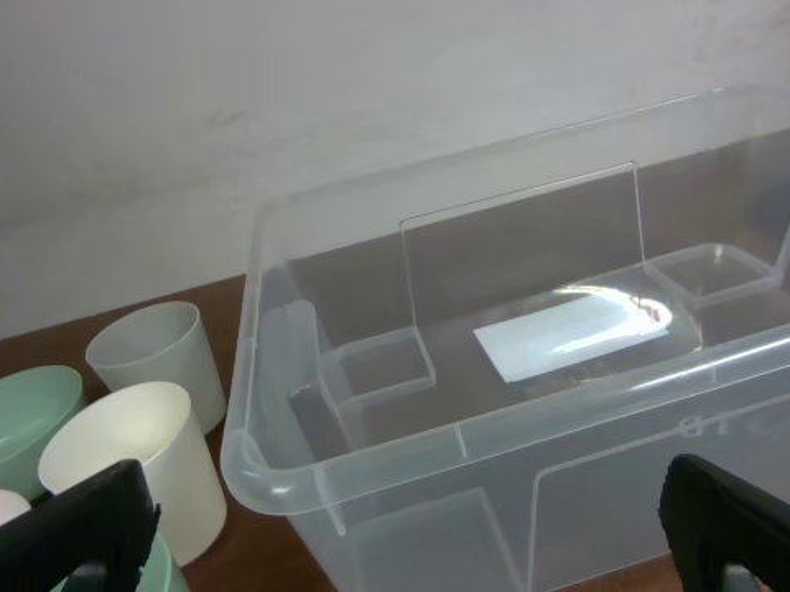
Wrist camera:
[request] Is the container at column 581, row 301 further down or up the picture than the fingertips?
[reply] Up
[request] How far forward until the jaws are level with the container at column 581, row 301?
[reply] Approx. 31.3 cm
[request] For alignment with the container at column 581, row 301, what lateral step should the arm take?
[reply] Right 13.5 cm
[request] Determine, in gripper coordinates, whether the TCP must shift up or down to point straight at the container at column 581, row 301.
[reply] Down
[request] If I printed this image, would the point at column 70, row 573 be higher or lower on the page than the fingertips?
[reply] Lower
